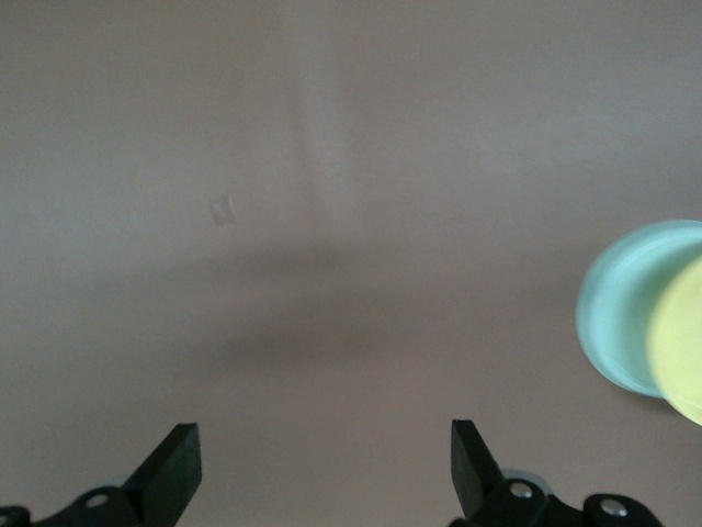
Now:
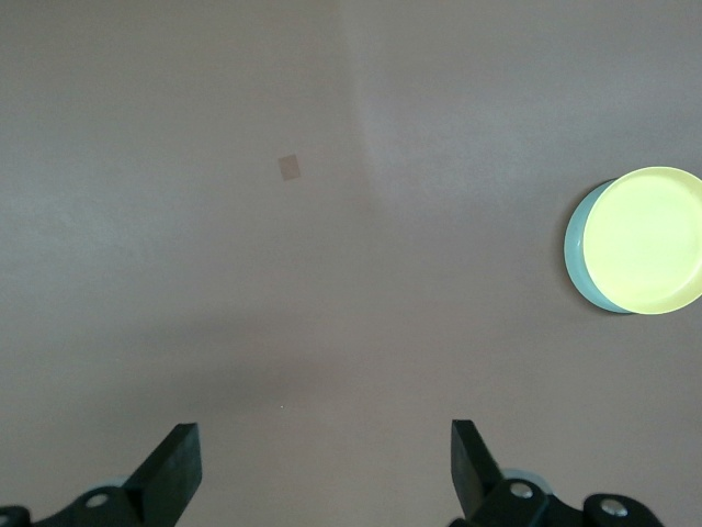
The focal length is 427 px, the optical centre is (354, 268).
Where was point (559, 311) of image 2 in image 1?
[566, 390]
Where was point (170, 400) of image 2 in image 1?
[106, 470]
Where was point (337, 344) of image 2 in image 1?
[287, 419]
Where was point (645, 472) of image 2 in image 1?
out of view
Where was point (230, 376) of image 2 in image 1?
hidden
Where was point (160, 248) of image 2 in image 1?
[82, 305]
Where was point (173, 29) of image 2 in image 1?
[75, 39]
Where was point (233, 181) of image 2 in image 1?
[157, 228]
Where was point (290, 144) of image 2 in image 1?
[222, 182]
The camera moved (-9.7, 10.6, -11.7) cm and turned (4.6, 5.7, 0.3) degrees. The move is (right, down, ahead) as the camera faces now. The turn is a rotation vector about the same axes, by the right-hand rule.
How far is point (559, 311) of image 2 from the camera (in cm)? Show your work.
Match in image 1: (566, 390)
Lens distortion: small
With the camera's turn undone = (566, 390) rotated by (-4.6, -5.7, -0.3) degrees = (521, 421)
Disparity in y = 421 − 311 = 110 px
Pixels from centre = 421 − 268 = 153 px
Depth = (focal length × move down − pixels from centre × move ahead) / disparity = (427 × 10.6 − 153 × (-11.7)) / 110 = (4526.2 − (-1790.1)) / 110 = 6316.3 / 110 = 57.4 cm
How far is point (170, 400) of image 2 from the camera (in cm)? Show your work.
Match in image 1: (106, 470)
Lens distortion: small
With the camera's turn undone = (106, 470) rotated by (-4.6, -5.7, -0.3) degrees = (34, 531)
Disparity in x = 34 − 170 = -136 px
Pixels from centre = 34 − 354 = -320 px
Depth = (focal length × move right − pixels from centre × move ahead) / disparity = (427 × (-9.7) − (-320) × (-11.7)) / (-136) = (-4141.9 − 3744) / (-136) = -7885.9 / (-136) = 58.0 cm
